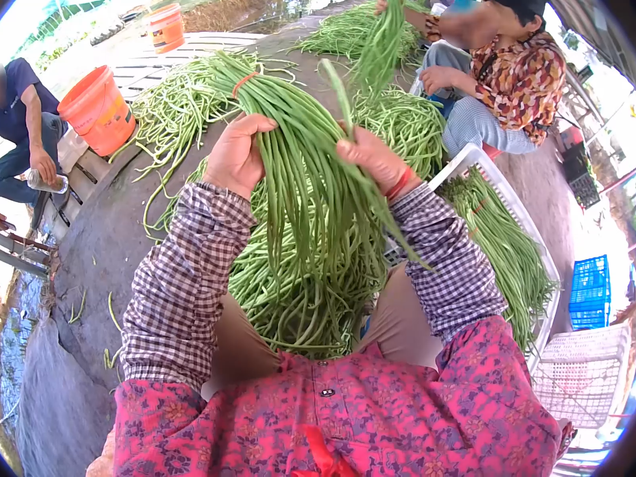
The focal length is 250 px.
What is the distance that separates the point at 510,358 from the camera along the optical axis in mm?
169

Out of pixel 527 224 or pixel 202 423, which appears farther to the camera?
pixel 527 224

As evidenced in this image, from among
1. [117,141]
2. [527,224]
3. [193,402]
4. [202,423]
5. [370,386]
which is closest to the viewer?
[202,423]

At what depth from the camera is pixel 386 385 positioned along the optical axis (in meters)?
0.227

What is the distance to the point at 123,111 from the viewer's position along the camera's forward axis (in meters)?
0.728

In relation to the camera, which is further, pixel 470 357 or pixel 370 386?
pixel 370 386

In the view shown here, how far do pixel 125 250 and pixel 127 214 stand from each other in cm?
13.0

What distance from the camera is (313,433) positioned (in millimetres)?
142

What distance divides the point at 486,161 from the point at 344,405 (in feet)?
2.441

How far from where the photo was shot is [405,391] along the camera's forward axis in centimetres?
20.9

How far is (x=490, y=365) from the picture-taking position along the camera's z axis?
0.170 m

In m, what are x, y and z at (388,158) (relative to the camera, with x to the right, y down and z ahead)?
(0.083, -0.092, 0.265)

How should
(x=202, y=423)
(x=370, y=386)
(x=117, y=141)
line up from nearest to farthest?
(x=202, y=423), (x=370, y=386), (x=117, y=141)

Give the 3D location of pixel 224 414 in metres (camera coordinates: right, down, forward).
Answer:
(-0.092, 0.179, 0.185)

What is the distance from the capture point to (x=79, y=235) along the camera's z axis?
2.089 feet

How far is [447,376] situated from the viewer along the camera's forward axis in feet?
0.709

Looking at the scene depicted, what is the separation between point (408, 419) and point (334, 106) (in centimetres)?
111.0

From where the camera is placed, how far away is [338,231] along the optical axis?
0.339 m

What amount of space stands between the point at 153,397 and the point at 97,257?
2.692 ft

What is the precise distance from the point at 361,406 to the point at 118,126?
124.7 centimetres

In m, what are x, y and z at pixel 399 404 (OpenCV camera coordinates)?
(0.082, 0.161, 0.188)

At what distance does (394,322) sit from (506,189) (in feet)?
1.941

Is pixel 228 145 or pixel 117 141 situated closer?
pixel 228 145
